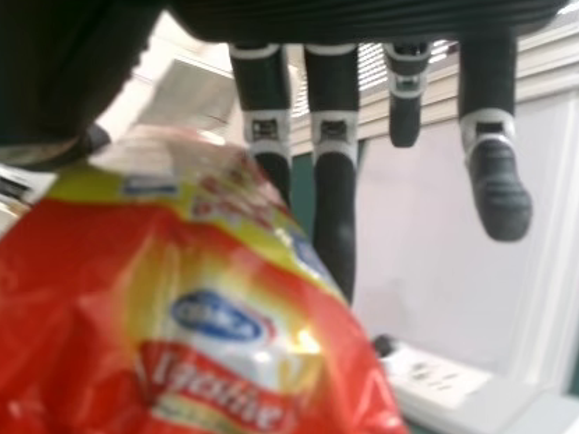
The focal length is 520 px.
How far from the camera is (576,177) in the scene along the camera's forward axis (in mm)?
676

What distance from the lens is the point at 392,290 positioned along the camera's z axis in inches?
40.15

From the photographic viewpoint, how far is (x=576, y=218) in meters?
0.66

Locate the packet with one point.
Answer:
[205,363]

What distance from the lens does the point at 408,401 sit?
2.461ft
